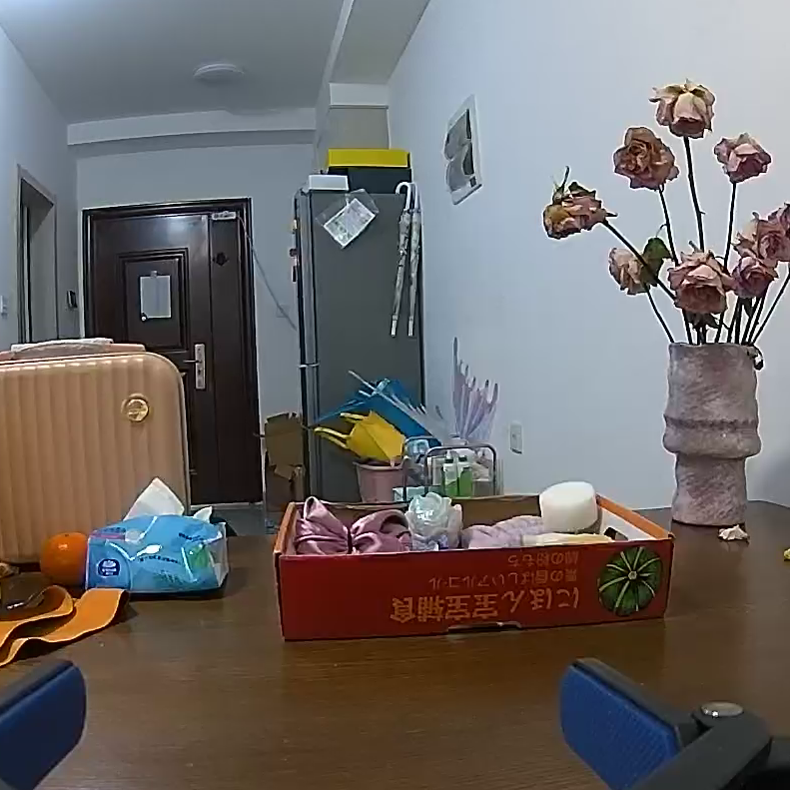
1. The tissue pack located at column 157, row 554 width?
Approx. 79 millimeters
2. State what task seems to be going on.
Probably sorting or packing items on a table
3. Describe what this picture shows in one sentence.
A brown table in a home holds an open red box of small soft items, a pack of tissues, an orange fruit and a vase of dried roses, with a suitcase, a dark door and a grey fridge behind and two blue gripper pads in front.
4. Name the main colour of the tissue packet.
Light blue
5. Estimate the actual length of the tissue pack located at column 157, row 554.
Approx. 134 millimeters
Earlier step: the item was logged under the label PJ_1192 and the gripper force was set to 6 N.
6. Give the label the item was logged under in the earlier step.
PJ_1192
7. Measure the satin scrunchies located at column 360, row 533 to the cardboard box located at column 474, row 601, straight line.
Approx. 130 millimeters
